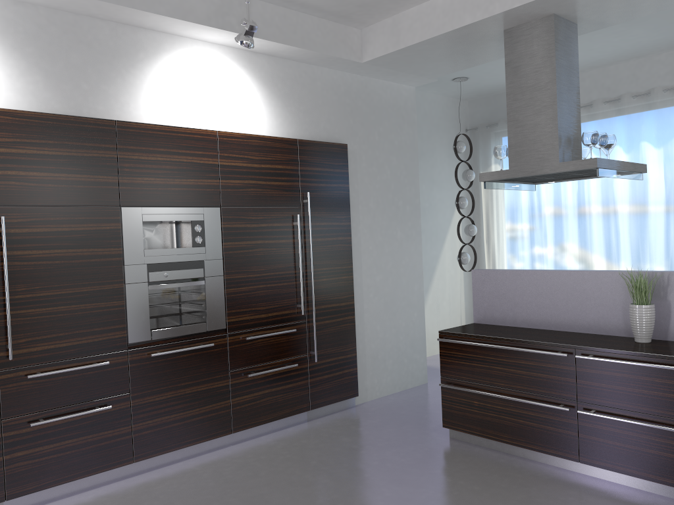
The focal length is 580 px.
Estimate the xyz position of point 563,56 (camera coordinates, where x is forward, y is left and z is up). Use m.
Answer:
(4.39, -1.70, 1.48)

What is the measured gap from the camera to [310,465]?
4.16 metres

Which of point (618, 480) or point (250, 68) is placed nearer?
point (618, 480)

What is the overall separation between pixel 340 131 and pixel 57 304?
2.95 metres

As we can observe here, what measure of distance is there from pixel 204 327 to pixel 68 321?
3.27 feet

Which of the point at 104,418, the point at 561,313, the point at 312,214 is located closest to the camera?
the point at 104,418

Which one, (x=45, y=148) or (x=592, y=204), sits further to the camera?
(x=592, y=204)

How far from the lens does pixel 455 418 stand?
448 centimetres

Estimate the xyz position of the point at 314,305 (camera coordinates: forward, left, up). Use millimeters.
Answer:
(5143, 200, -467)

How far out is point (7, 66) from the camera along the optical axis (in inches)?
144

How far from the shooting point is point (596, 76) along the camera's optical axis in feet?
23.0

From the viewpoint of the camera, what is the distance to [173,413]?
4.29 meters

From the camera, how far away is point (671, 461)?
132 inches

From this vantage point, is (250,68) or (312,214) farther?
(312,214)

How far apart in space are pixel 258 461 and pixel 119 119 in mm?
2659

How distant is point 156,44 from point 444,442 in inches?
146

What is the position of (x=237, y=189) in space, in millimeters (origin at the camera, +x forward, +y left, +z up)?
(4686, 801, 510)

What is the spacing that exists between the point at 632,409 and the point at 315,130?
3.38 metres

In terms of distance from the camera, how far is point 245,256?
4.73m

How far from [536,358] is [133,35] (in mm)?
3625

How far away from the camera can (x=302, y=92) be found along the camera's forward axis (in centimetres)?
523

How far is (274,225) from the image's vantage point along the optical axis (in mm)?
4923

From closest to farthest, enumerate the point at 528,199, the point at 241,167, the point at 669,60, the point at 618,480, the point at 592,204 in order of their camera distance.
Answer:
the point at 618,480 → the point at 241,167 → the point at 669,60 → the point at 592,204 → the point at 528,199
